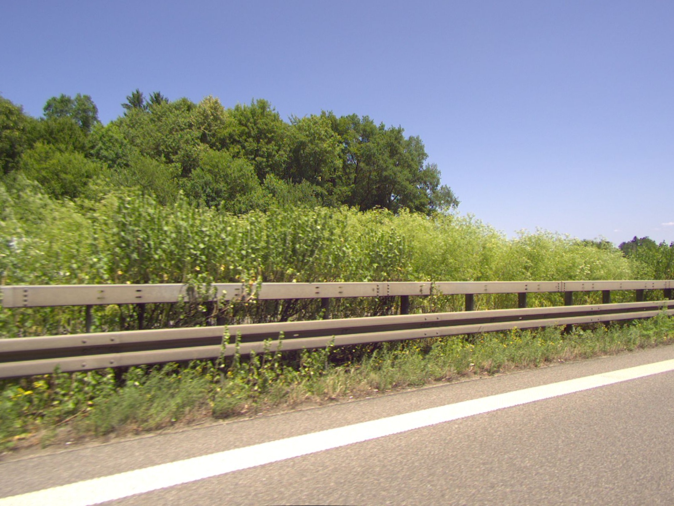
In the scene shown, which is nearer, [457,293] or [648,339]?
[457,293]

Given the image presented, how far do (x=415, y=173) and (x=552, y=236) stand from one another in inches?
2446

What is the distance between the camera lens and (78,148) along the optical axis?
33896 mm

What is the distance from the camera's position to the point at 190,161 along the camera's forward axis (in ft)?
119

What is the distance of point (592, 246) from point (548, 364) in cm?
464

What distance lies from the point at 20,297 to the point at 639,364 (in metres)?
7.71

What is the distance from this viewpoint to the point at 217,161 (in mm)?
32289

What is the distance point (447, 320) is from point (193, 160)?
113 feet

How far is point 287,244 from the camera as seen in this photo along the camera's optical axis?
5.02 m

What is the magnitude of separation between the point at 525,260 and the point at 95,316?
7.06 meters

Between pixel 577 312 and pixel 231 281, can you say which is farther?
pixel 577 312

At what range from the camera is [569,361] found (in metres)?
6.28

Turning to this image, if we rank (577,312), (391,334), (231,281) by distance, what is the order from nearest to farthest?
(231,281)
(391,334)
(577,312)

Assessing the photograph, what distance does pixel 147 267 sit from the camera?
166 inches

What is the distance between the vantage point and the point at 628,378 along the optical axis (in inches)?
217

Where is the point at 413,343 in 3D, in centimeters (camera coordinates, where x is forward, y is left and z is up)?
(543, -98, -113)

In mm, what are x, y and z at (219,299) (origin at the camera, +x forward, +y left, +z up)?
(4285, 1238, -465)

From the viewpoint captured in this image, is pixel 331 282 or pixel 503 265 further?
pixel 503 265

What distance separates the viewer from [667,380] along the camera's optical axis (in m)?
5.50

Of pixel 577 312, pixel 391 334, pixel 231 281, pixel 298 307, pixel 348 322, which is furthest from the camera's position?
pixel 577 312

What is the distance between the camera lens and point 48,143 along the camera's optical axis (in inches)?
1132

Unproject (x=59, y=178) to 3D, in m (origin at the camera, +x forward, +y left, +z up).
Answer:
(29.16, 20.20, 5.23)

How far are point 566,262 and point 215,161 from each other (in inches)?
1129
